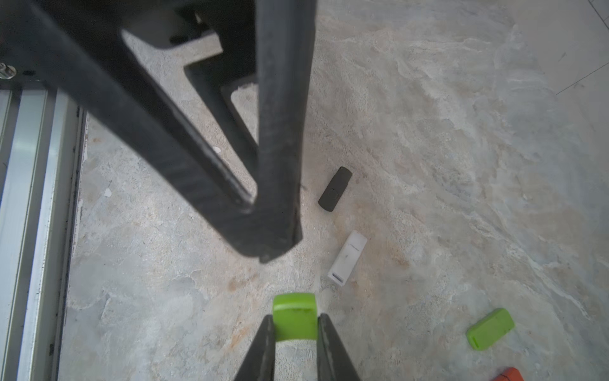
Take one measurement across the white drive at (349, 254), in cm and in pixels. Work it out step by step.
Physical size ≈ 5.7 cm
Edges: (334, 282), (361, 234)
Size in pixels = √((361 - 334)² + (282 - 234)²) = 55 px
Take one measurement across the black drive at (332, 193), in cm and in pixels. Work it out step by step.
Physical size ≈ 5.6 cm
Edges: (323, 209), (347, 168)
Size in pixels = √((347 - 323)² + (209 - 168)²) = 48 px
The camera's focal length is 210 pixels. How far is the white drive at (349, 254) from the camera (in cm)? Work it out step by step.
Depth = focal length · physical size / size in pixels = 210 · 5.7 / 55 = 21.8 cm
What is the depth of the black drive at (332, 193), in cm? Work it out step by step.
Depth = focal length · physical size / size in pixels = 210 · 5.6 / 48 = 24.5 cm
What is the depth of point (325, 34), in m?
0.33
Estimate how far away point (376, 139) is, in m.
0.28
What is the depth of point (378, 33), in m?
0.35
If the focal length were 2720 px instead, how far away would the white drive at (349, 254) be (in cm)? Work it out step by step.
Depth = focal length · physical size / size in pixels = 2720 · 5.7 / 55 = 281.9 cm
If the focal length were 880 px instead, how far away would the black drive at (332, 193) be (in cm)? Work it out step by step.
Depth = focal length · physical size / size in pixels = 880 · 5.6 / 48 = 102.7 cm
